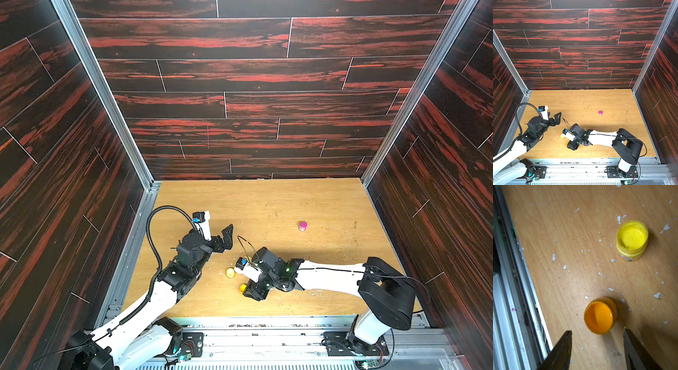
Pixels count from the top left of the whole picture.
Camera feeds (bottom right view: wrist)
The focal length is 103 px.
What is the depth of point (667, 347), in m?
0.11
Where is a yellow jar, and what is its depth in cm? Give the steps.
Location: (631, 240)
Edges: (616, 239), (647, 242)
Apparent size = √((647 - 616)² + (242 - 239)²) = 31 px
True size ≈ 3.0 cm
Distance from the camera = focal length · true size / apparent size = 103 · 3.0 / 31 = 10.0 cm
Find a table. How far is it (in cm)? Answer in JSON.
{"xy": [573, 233], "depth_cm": 16.0}
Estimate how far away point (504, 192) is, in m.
0.22
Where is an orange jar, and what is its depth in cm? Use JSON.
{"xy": [599, 315], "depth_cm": 10.5}
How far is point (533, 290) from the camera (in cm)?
19.1
